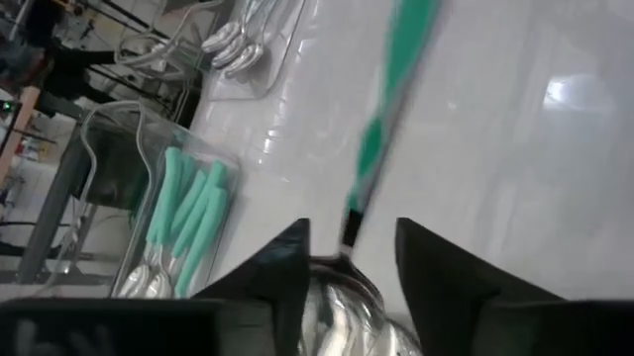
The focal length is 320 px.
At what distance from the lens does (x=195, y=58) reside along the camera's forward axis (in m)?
0.427

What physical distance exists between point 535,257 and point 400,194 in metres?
0.082

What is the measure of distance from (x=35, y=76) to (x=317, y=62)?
8.656 feet

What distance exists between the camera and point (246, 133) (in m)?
0.345

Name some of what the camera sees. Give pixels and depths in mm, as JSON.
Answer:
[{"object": "teal-and-white handle", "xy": [381, 129], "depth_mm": 238}]

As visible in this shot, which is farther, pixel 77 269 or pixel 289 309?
pixel 77 269

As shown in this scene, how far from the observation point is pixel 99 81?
2667 mm

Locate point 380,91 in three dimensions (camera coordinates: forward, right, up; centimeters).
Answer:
(24.8, 4.7, 7.0)

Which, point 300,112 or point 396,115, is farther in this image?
point 300,112

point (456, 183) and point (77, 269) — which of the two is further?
point (77, 269)

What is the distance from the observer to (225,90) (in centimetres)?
39.5

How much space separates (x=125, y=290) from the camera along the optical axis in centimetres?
37.0

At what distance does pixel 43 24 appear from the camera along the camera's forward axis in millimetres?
2047

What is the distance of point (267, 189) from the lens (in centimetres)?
29.6

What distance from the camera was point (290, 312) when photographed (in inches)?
2.90

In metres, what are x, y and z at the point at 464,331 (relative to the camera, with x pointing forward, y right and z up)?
(0.062, 0.028, -0.029)

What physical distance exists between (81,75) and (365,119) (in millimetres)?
3010

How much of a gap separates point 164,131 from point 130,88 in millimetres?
2890
